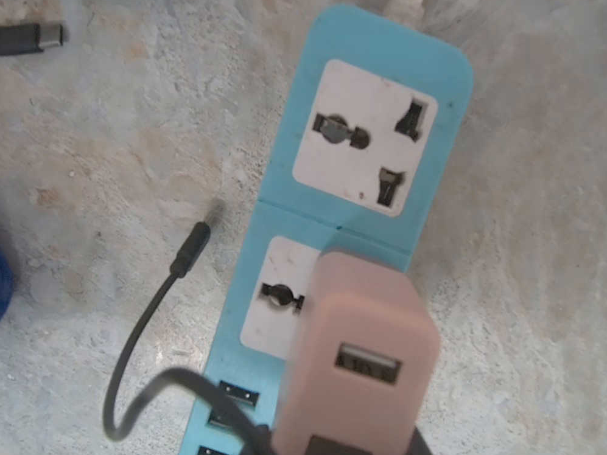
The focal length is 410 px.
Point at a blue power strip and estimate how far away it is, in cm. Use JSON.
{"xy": [299, 211], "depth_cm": 12.0}
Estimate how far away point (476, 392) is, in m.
0.161
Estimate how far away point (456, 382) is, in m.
0.161
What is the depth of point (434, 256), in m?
0.154
